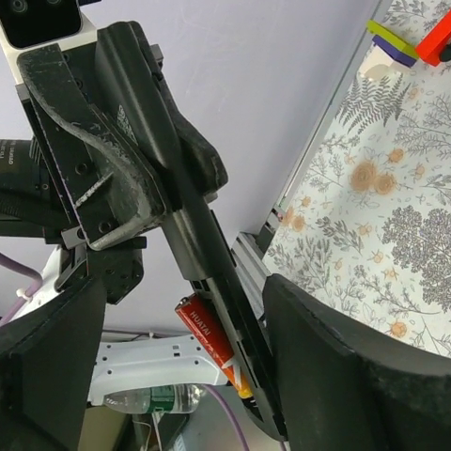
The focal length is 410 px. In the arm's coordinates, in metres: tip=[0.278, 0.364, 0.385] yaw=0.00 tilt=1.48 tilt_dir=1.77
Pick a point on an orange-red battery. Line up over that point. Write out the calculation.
Orange-red battery: at (200, 319)
Where the gripper would land: (183, 280)
Offset right in the image ≈ 0.000 m
Offset up in the image ≈ -0.014 m
Image right, in the arm's axes = (cos(yaw), sin(yaw)) = (cos(0.00), sin(0.00)) = (1.000, 0.000)
Image up, in the arm's axes = (-sin(yaw), cos(yaw)) = (0.000, 1.000)
Move = offset right × image right + offset up × image up = 0.000 × (1.000, 0.000) + (-0.014) × (0.000, 1.000) = (0.000, -0.014) m
Target = tip + move = (0.278, 0.364) + (0.000, -0.014) = (0.278, 0.350) m
Length of the move = √(0.000² + (-0.014)²) = 0.014 m
Already lined up (within 0.02 m)? 0.014 < 0.02, so yes
